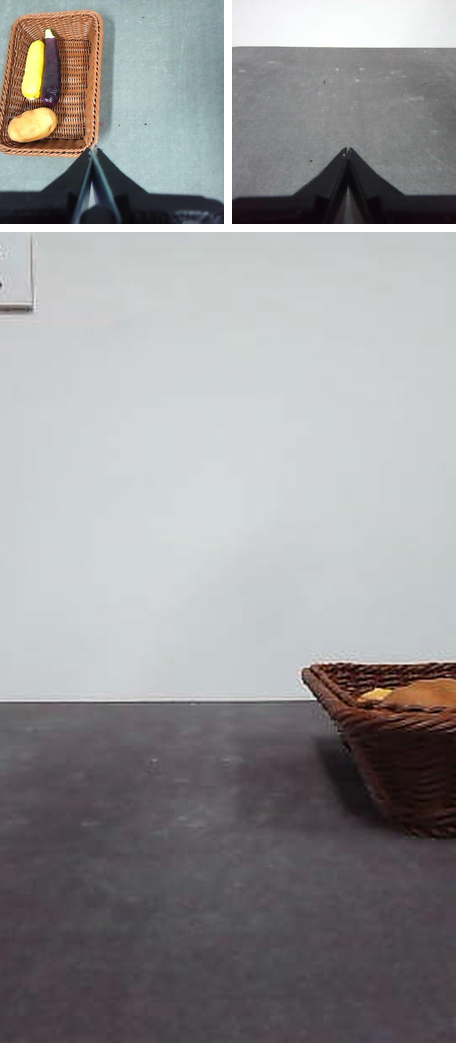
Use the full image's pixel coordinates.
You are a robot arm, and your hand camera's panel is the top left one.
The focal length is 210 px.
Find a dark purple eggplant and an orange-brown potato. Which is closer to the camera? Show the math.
Dark purple eggplant: pixel (50, 70), depth ≈ 42.5 cm
Orange-brown potato: pixel (31, 125), depth ≈ 38.3 cm
Comparison: 38.3 < 42.5
Closer: orange-brown potato
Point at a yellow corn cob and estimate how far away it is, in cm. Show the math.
Position in the image: (33, 69)
Edge pixels: (29, 99), (38, 40)
Apparent span = sqrt((38 - 29)^2 + (99 - 40)^2) = 60 px
Physical span ≈ 13.1 cm
Depth = focal length * physical span / apparent span = 210 * 13.1 / 60 = 45.9 cm
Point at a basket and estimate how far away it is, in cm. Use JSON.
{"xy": [94, 70], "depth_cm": 40.5}
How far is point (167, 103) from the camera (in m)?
0.430
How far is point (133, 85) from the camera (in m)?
0.449
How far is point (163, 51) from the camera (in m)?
0.457
